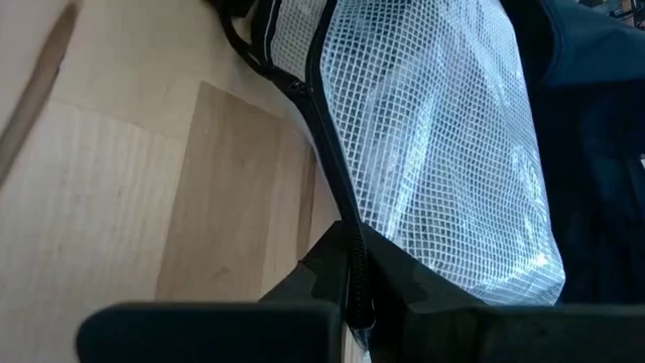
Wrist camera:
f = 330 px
The distance separating the surface at 189,71 and the surface at 155,195 is roughly 5.2 cm.
Of the surface at 129,162 and the surface at 189,71, nearest the camera position is the surface at 129,162.
The surface at 259,159 has a depth from the camera of 14.8 cm.
The distance separating the surface at 137,229 and the surface at 163,28 is roughly 7.7 cm.
Looking through the camera, the surface at 163,28 is about 12.6 cm away.
The vector from the surface at 259,159 to the surface at 303,194 has a length of 2.9 cm.
